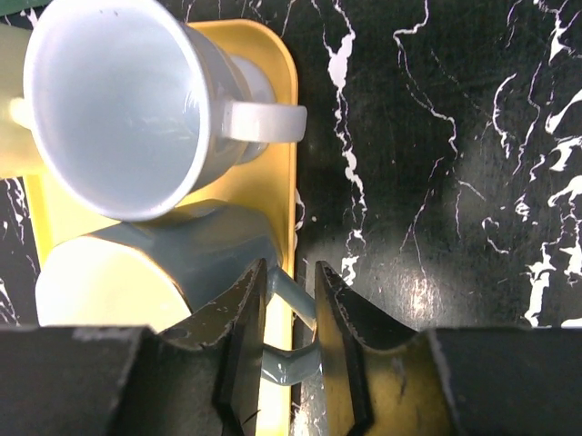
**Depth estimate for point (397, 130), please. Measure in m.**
0.195 metres

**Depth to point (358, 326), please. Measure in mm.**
80 millimetres

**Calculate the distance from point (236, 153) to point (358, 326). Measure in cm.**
10.4 centimetres

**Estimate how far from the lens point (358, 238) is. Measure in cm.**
21.8 centimetres

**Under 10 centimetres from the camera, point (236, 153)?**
no

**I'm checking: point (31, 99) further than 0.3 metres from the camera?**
no

